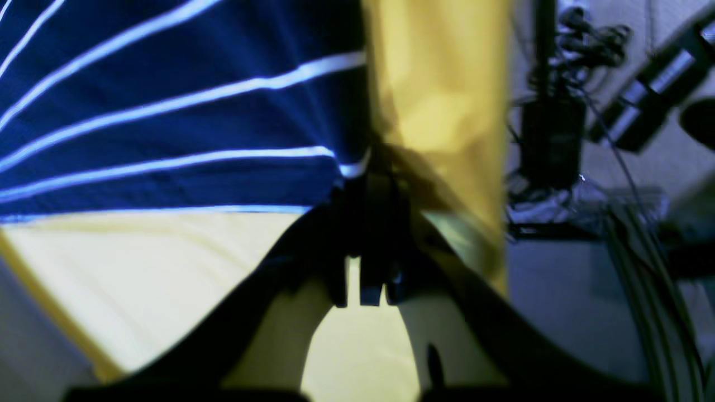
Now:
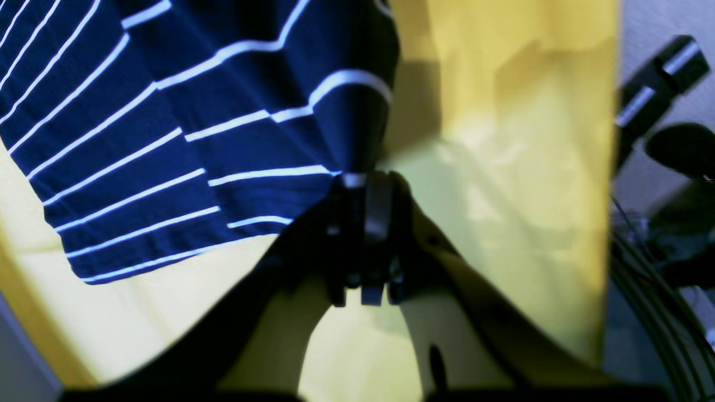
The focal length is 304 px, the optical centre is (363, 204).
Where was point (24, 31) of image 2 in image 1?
out of view
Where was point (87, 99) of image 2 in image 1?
out of view
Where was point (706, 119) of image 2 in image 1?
out of view
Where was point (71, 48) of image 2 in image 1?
out of view
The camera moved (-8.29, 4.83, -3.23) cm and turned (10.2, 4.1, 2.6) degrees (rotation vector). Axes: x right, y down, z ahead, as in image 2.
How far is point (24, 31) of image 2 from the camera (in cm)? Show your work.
Same point in image 1: out of view, so can't triangulate
Depth ≈ 18.9 cm
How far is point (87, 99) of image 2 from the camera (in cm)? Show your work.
Same point in image 1: out of view, so can't triangulate
Depth ≈ 20.1 cm
